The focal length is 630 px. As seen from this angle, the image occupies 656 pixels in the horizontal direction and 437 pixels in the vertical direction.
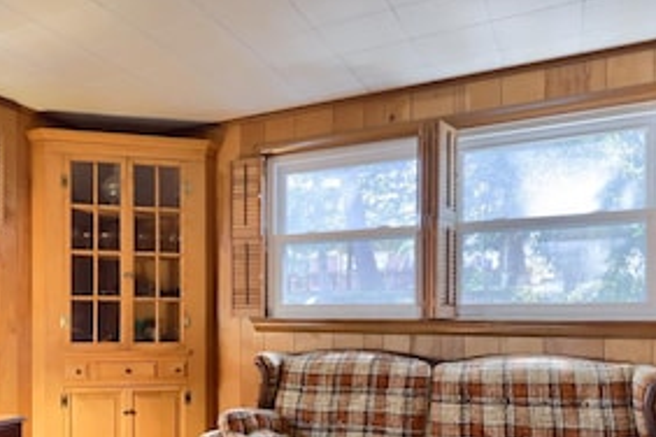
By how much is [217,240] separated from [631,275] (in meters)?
2.19

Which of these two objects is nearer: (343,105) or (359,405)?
(359,405)

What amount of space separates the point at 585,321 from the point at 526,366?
1.16 ft

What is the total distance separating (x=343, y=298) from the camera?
3.68m

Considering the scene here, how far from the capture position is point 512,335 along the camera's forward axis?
3281 mm

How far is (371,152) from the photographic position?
373 cm

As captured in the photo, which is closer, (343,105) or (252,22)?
(252,22)

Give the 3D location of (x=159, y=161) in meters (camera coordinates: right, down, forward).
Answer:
(-1.06, -0.35, 3.90)

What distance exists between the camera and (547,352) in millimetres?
3237

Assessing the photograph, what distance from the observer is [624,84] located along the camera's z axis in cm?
331

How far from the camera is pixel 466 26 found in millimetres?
2996

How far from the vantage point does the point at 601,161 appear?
3.35 meters

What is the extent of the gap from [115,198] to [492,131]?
2116 mm

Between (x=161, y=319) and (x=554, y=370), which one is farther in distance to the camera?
(x=161, y=319)

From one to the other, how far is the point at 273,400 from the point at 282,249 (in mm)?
947

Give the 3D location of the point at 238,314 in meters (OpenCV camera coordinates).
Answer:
(-0.56, 0.59, 3.82)

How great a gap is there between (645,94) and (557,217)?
2.00 ft

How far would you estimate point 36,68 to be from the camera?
119 inches

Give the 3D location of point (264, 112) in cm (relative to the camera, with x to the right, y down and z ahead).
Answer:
(-41, -62, 394)

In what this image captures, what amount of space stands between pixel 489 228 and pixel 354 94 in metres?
1.03

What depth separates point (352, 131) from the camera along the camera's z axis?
147 inches
